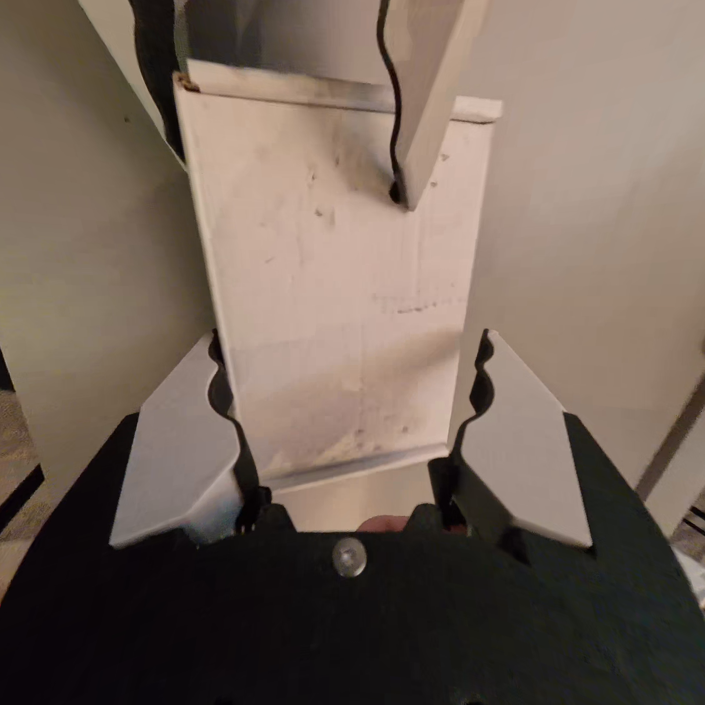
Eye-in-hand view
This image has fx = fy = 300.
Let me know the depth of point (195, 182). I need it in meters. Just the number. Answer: 0.090
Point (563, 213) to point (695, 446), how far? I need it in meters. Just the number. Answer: 0.423
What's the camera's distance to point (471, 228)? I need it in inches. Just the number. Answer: 4.8
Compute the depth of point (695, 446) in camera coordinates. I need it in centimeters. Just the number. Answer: 38.7
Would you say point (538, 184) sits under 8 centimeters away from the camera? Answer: nope
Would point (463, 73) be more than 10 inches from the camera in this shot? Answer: nope
